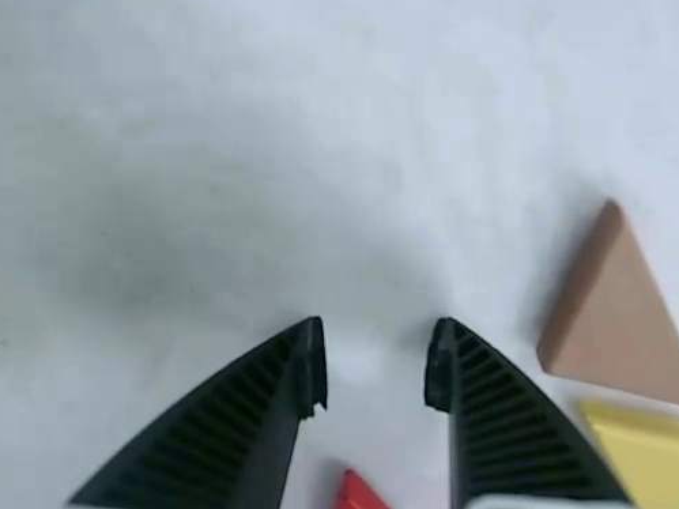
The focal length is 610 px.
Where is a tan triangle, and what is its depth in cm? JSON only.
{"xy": [619, 310], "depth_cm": 10.8}
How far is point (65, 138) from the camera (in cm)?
10.9
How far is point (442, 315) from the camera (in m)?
0.120
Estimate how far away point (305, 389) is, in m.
0.112
